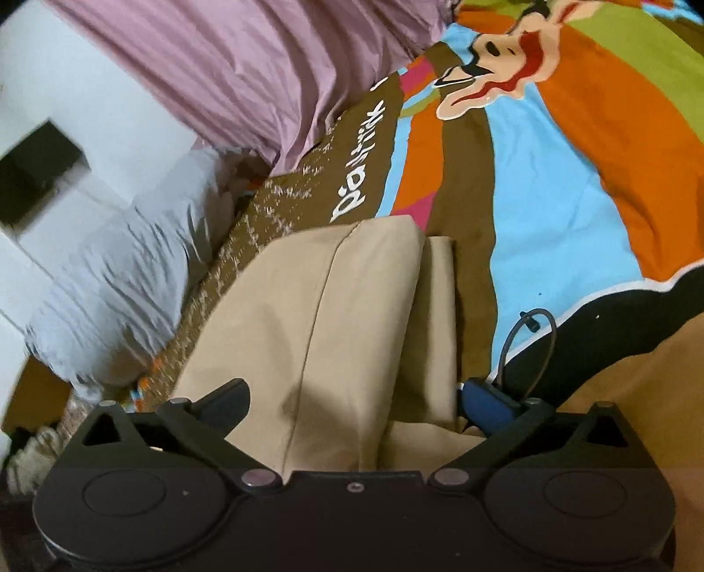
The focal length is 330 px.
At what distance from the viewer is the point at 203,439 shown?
67 mm

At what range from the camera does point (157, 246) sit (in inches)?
35.11

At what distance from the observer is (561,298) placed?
0.446ft

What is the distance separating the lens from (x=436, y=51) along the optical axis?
0.60 meters

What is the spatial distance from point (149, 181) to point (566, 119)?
1965 mm

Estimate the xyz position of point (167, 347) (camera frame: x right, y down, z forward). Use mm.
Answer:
(-563, 131, 861)

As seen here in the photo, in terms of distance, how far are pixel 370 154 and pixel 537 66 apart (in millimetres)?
302

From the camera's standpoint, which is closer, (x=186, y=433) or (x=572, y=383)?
(x=186, y=433)

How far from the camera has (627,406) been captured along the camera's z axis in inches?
3.08

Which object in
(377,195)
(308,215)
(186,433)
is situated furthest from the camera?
(308,215)

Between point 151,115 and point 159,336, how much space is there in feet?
3.76

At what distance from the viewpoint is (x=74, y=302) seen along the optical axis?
745 millimetres

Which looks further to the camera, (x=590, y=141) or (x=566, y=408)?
(x=590, y=141)

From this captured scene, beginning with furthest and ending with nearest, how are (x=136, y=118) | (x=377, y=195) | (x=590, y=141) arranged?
(x=136, y=118)
(x=377, y=195)
(x=590, y=141)

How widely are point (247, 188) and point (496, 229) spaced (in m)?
1.30

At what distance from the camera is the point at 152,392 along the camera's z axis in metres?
0.71

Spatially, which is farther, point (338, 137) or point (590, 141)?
point (338, 137)

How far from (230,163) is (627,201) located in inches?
50.10

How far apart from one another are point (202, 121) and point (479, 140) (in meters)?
1.32

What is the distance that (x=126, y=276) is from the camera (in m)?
0.82

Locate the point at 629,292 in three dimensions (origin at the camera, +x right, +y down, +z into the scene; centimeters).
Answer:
(11.9, -0.5, 10.7)

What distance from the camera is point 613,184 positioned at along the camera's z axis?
0.425 feet

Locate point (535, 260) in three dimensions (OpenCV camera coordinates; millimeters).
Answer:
(99, -24, 161)
